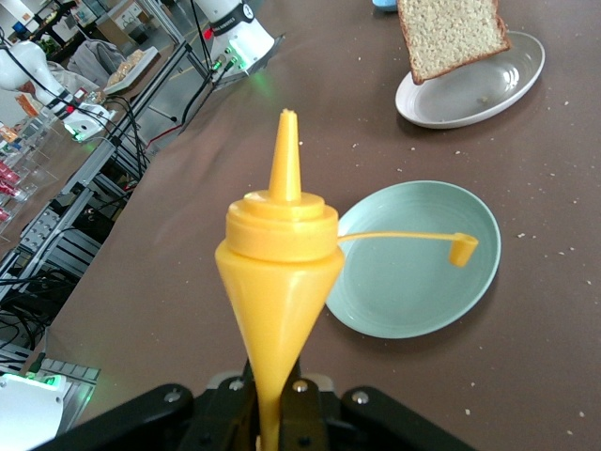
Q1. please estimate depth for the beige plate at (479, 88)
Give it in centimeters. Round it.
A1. 51 centimeters

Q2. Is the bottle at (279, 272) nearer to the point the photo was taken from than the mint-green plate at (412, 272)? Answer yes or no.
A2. yes

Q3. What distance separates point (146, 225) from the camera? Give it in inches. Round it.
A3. 31 inches

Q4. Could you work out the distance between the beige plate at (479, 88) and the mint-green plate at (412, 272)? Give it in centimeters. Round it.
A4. 30 centimeters

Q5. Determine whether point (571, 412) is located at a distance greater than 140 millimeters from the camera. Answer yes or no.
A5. yes

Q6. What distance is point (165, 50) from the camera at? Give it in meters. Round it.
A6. 1.96 meters

